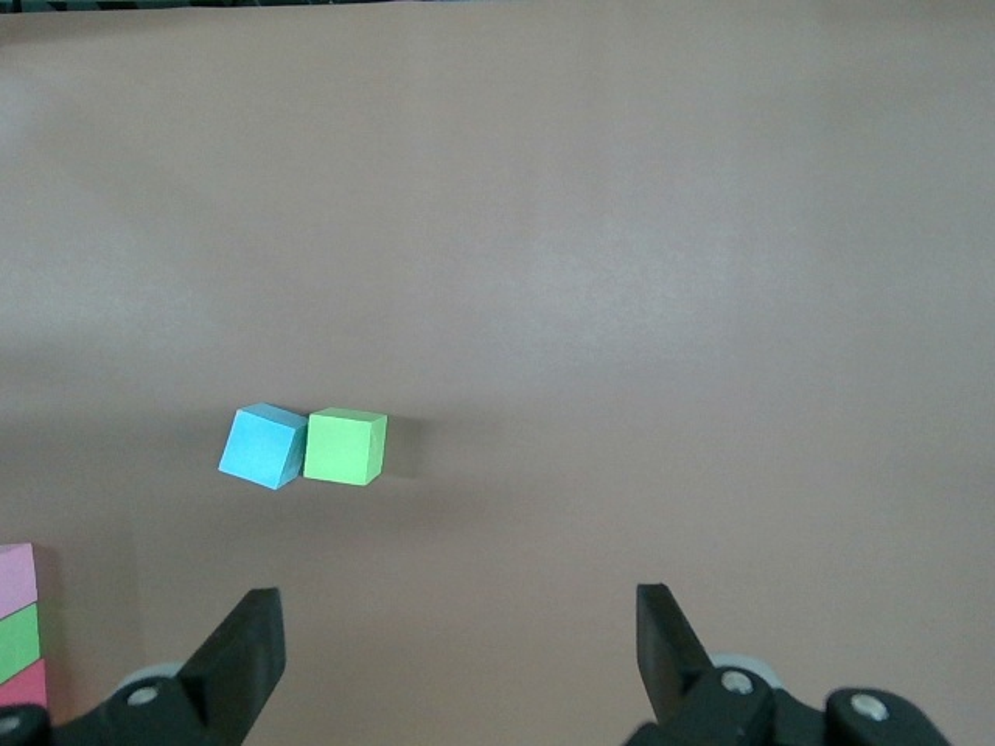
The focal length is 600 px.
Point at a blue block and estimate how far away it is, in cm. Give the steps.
Pixel: (265, 451)
Edge pixels: (255, 481), (279, 409)
Size in the image = sqrt((279 - 255)^2 + (481 - 409)^2) = 76 px
Physical size: about 7.1 cm
Depth = focal length * physical size / size in the image = 600 * 7.1 / 76 = 56.1 cm
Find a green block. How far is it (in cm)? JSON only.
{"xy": [25, 622], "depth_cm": 61.9}
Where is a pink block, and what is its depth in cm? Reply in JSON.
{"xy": [33, 675], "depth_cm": 62.8}
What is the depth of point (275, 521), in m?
0.623
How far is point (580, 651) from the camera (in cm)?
62.2
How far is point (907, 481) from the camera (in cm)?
60.5
